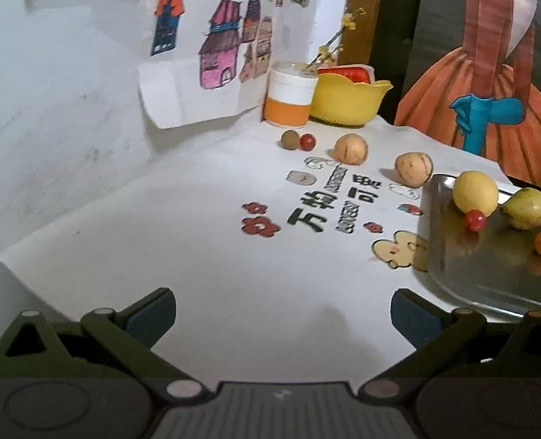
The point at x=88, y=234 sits 218mm from the camera.
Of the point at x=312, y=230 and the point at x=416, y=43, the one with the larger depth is the point at x=416, y=43.
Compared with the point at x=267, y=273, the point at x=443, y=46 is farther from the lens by 579mm.
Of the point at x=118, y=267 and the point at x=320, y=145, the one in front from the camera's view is the point at x=118, y=267.
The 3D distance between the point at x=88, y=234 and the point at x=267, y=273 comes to 131mm.
